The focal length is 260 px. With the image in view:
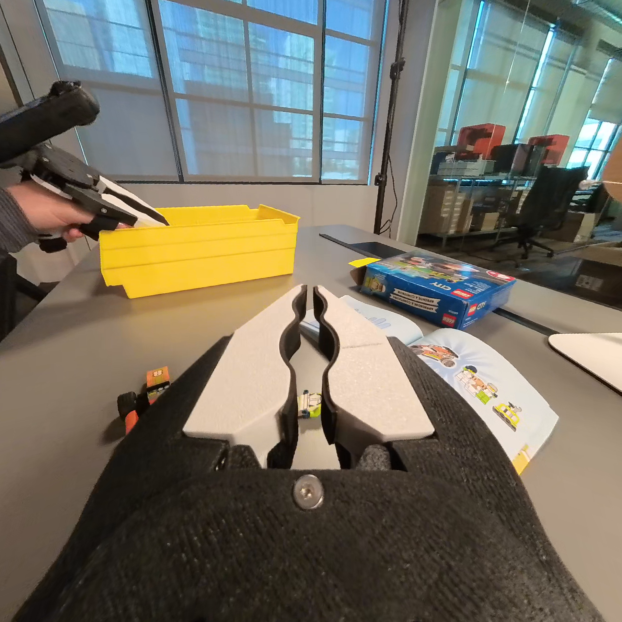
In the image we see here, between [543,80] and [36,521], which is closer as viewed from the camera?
[36,521]

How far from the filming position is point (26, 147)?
0.26 meters

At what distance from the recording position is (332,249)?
65.8 cm

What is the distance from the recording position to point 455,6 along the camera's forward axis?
2585 millimetres

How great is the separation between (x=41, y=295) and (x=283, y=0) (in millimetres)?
3153

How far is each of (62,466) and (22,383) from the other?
121mm

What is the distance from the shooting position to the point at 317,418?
20.4cm

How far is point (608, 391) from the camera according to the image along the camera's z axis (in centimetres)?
23.5

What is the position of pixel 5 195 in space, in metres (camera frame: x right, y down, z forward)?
(-0.328, -0.124, 0.280)

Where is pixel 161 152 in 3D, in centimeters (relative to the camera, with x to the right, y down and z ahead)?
(-138.4, -147.1, 241.6)

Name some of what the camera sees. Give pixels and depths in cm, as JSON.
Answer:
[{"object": "office chair", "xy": [545, 208], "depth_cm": 286.4}, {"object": "tabletop", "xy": [84, 336], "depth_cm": 29.8}, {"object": "black stand", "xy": [390, 118], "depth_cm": 84.6}, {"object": "little orange toy car", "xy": [148, 394], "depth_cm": 19.9}, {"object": "open instruction booklet", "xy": [471, 377], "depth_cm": 21.2}, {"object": "blue toy box", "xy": [437, 286], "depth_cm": 33.4}]

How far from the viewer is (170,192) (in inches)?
99.76

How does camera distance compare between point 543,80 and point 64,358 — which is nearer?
point 64,358

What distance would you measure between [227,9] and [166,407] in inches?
135.77

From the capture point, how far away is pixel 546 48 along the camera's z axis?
3792 millimetres

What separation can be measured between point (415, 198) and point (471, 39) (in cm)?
204.4

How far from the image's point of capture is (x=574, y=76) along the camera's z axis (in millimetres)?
4205

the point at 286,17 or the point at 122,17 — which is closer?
the point at 122,17
